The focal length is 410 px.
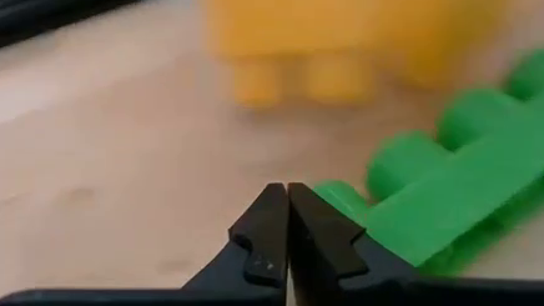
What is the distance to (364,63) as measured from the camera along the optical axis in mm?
165

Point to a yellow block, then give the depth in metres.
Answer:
(336, 15), 0.147 metres

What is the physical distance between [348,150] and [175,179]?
7.2 cm

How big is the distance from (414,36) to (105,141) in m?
0.140

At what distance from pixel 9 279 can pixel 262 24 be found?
135 millimetres

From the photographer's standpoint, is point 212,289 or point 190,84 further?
point 190,84

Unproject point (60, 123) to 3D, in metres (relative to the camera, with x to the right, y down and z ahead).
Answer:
(-0.104, -0.015, 0.190)

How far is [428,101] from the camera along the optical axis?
0.588 ft

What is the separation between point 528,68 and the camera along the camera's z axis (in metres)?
0.160

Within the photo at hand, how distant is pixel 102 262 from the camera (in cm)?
14.7

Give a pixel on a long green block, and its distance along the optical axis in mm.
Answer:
(495, 159), 126 mm

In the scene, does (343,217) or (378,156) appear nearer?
(343,217)

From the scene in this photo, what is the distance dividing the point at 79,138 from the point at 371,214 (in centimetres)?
13.8

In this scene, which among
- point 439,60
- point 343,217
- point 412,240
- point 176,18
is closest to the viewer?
point 343,217

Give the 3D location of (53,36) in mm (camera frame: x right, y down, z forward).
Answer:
(-133, -71, 232)

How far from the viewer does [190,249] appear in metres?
0.148

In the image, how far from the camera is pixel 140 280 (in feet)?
0.468

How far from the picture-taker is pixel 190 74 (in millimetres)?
202

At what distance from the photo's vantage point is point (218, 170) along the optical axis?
0.167 m
